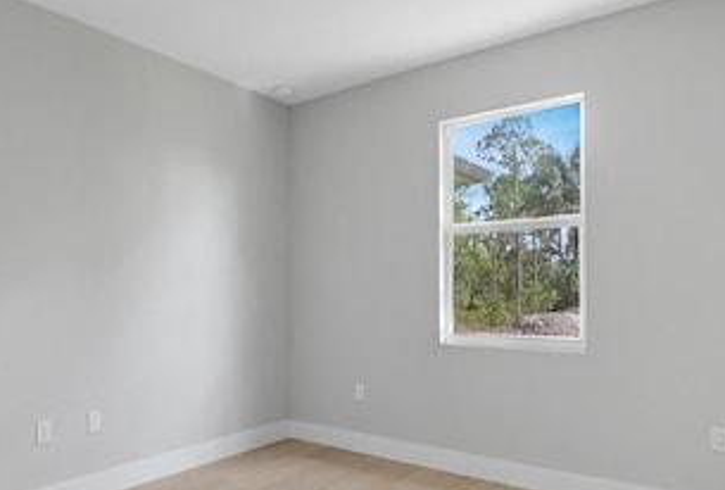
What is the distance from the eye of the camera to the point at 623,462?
305 cm

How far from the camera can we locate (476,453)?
3466 mm

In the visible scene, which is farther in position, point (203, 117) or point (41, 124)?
point (203, 117)

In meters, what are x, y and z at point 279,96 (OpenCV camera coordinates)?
(-0.67, -1.07, 4.33)

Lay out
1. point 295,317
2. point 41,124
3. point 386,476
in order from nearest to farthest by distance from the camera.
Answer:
point 41,124, point 386,476, point 295,317

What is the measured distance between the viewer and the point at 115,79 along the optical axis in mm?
3179

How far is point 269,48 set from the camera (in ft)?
11.5

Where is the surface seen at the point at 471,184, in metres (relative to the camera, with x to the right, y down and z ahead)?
(0.65, -0.35, 3.82)

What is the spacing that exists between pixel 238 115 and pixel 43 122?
1.51 meters

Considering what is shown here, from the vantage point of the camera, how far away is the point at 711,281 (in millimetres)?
2980

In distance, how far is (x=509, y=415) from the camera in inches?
134

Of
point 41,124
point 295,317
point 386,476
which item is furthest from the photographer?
point 295,317

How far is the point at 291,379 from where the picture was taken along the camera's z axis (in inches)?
170

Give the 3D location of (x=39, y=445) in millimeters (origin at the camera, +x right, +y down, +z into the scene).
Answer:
(-1671, 1035, 2552)

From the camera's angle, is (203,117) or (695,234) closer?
(695,234)

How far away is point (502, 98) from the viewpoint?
11.9 ft

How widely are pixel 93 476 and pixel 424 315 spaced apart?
7.42ft

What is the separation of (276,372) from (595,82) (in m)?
2.75

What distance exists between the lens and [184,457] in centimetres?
336

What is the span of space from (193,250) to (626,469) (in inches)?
110

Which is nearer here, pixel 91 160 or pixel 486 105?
pixel 91 160

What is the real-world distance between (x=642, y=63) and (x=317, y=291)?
2.36 metres

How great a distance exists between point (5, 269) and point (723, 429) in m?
3.54
